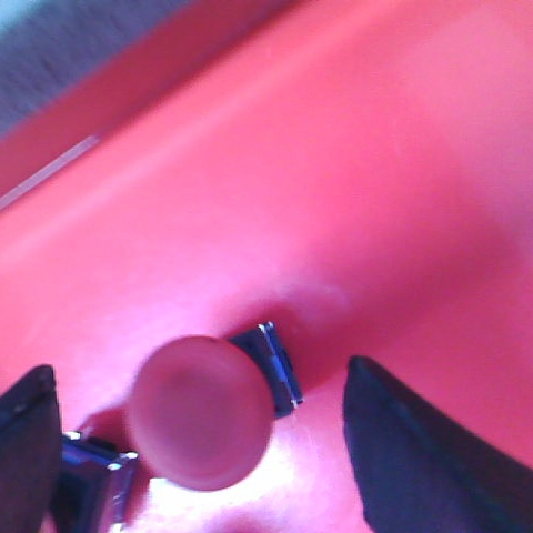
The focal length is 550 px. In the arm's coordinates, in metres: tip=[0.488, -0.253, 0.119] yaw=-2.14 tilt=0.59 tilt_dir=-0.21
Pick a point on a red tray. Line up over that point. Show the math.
Red tray: at (345, 185)
Where the gripper would land: (226, 398)
Offset right in the picture ≈ 0.033 m
Offset up in the picture ≈ 0.072 m
Picture right, in the arm's axes = (cos(yaw), sin(yaw)) = (cos(-2.14), sin(-2.14)) = (-0.539, -0.842)
Picture up, in the arm's axes = (-sin(yaw), cos(yaw)) = (0.842, -0.539)
Move = offset right × picture right + offset up × picture up = 0.033 × (-0.539, -0.842) + 0.072 × (0.842, -0.539) = (0.043, -0.067) m
New position = tip + move = (0.488, -0.253) + (0.043, -0.067) = (0.531, -0.320) m
Length of the move = √(0.043² + (-0.067)²) = 0.080 m
Already lined up (within 0.02 m)? 0.080 ≥ 0.02, so no
